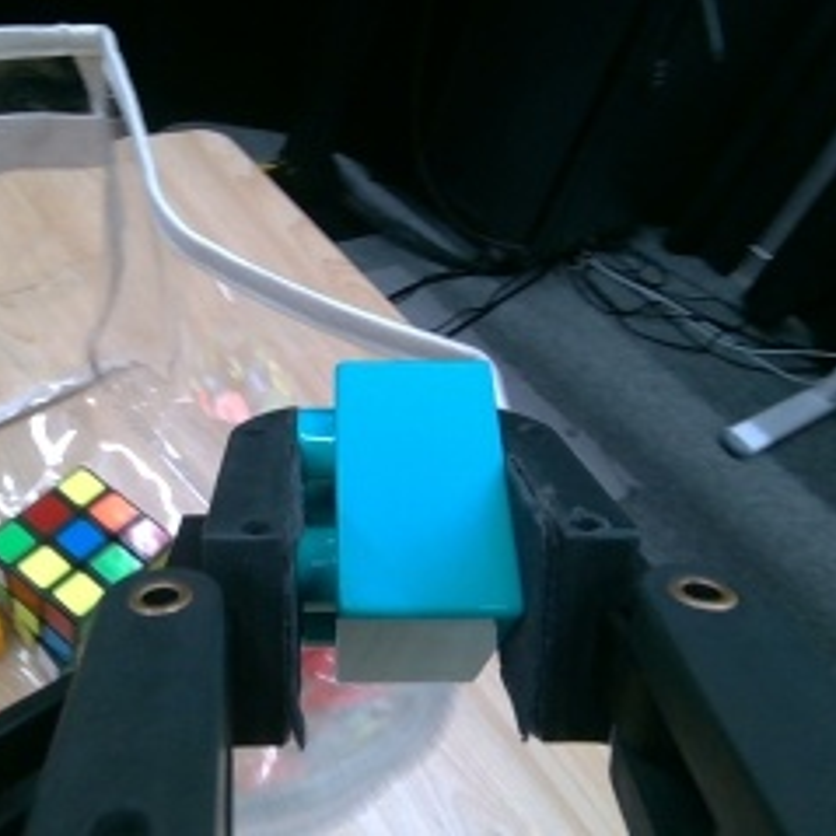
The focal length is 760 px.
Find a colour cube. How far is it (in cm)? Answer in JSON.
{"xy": [82, 540], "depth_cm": 30.8}
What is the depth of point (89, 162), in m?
0.326
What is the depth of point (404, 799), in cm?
32.6
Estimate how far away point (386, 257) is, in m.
1.741
